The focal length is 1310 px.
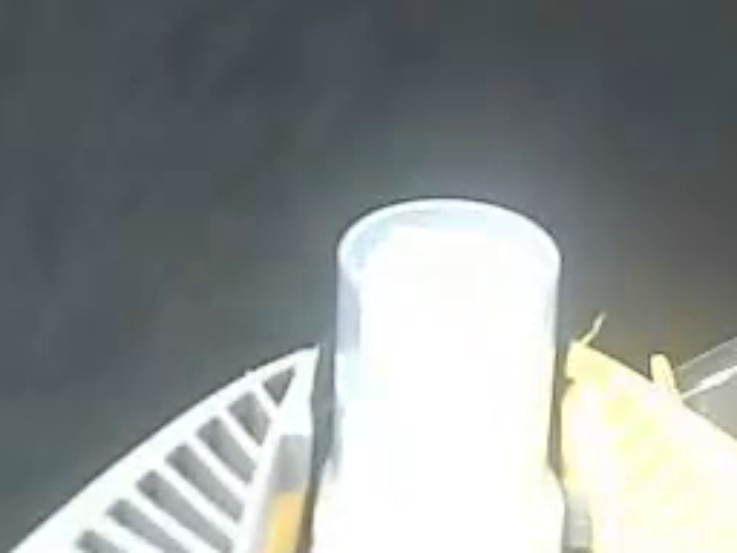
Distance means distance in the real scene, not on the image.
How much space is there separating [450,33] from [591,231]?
61 mm

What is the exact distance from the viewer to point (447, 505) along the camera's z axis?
12.2cm

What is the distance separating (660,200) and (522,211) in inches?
1.33

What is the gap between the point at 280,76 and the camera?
328 mm

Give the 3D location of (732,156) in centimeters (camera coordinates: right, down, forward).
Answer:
(8.8, -2.9, 30.8)

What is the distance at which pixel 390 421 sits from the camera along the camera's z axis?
0.122 m

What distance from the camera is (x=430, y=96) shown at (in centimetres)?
32.2

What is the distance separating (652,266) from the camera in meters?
0.310

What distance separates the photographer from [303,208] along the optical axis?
0.325m

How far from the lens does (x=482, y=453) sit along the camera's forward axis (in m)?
0.121

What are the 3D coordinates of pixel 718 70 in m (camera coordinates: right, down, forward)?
(0.085, -0.050, 0.310)

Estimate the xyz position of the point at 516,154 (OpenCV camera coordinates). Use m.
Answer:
(0.036, -0.030, 0.317)

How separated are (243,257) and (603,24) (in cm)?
10.6

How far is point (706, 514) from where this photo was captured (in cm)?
10.7

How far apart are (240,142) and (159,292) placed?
42 millimetres

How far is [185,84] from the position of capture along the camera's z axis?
1.087 feet
